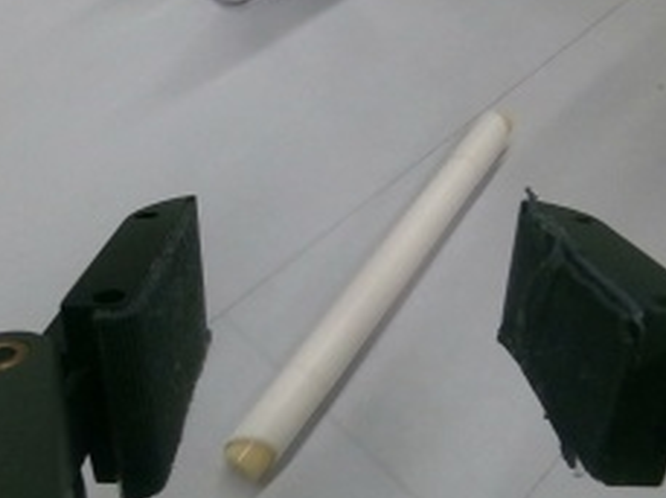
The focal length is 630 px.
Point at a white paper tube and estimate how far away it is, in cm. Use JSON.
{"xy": [312, 374], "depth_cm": 16.0}
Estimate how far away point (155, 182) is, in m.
0.21
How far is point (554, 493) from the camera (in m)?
0.16
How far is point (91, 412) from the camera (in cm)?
8.0
